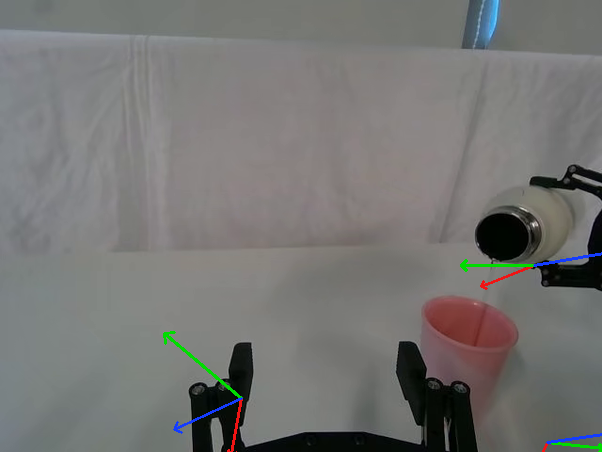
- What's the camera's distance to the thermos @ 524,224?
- approx. 10 inches
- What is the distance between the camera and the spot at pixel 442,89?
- approx. 22 inches
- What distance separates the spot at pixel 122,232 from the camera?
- approx. 23 inches
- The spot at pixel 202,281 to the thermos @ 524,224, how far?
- approx. 15 inches
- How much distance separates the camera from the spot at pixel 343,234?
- approx. 26 inches
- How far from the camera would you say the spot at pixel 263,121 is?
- approx. 22 inches
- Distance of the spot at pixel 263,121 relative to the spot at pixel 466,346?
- approx. 16 inches
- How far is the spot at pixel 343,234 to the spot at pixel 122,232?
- approx. 14 inches
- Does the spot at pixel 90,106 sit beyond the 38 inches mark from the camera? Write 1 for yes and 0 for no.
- 0
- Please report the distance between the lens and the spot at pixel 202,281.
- approx. 19 inches
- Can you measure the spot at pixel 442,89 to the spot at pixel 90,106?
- approx. 20 inches
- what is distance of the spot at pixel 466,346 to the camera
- approx. 10 inches
